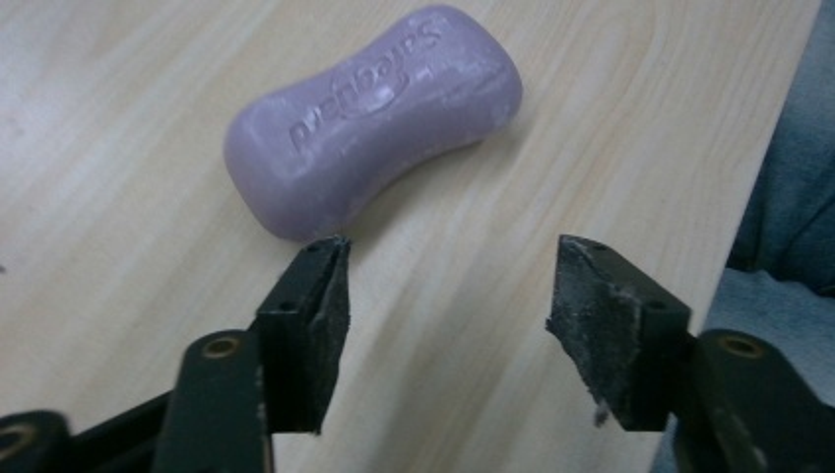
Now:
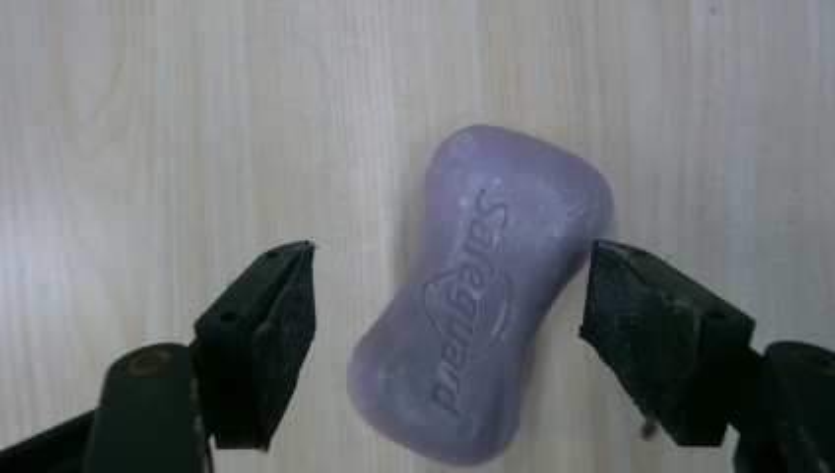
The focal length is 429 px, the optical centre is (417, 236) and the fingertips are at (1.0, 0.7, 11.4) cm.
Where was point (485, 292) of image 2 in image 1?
[385, 80]
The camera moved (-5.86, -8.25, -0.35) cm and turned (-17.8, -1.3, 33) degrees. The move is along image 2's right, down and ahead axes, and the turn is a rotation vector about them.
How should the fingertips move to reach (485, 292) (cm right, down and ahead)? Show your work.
Same point in image 1: (385, 80)
Lens distortion: small
Without the rotation = (385, 80) rotated by (17.8, 1.3, -33) degrees = (255, -36)
Parallax in y = -36 − 292 = -328 px
Pixels from centre = -36 − 236 = -272 px
Depth = (focal length × move down − pixels from centre × move ahead) / parallax = (429 × (-8.25) − (-272) × (-0.35)) / (-328) = (-3539.25 − 95.2) / (-328) = -3634.45 / (-328) = 11.1 cm
Right of the camera = (x − centre x) × depth / focal length = (485 − 417) × 11.1 / 429 = 1.8 cm
Down from the camera = (y − centre y) × depth / focal length = (292 − 236) × 11.1 / 429 = 1.4 cm
From the fingertips = (right, down, depth) − fingertips = (1.8, 1.4, 11.1) − (1.0, 0.7, 11.4) = (0.8, 0.7, -0.3) cm
Between the fingers? yes
